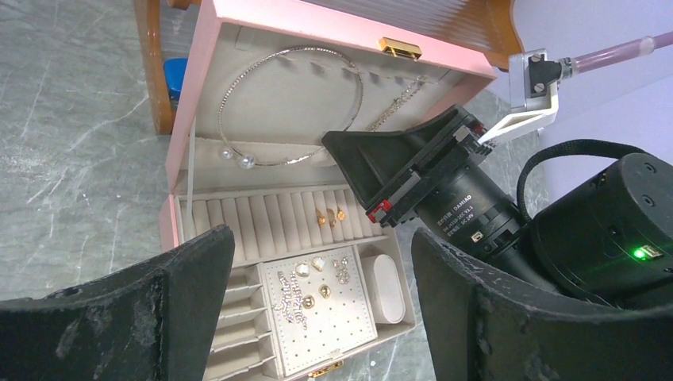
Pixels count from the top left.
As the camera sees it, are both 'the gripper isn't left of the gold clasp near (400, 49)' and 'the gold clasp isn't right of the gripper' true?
No.
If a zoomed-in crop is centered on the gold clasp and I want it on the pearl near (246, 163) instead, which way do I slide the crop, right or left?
Left.
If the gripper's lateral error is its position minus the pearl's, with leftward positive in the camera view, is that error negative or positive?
Negative.
